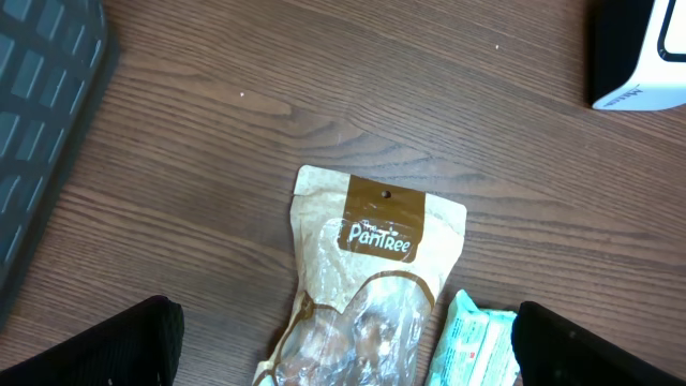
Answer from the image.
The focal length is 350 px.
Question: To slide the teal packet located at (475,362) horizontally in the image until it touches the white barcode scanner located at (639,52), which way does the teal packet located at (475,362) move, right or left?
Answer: Right.

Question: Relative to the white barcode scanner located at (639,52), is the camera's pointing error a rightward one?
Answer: No.

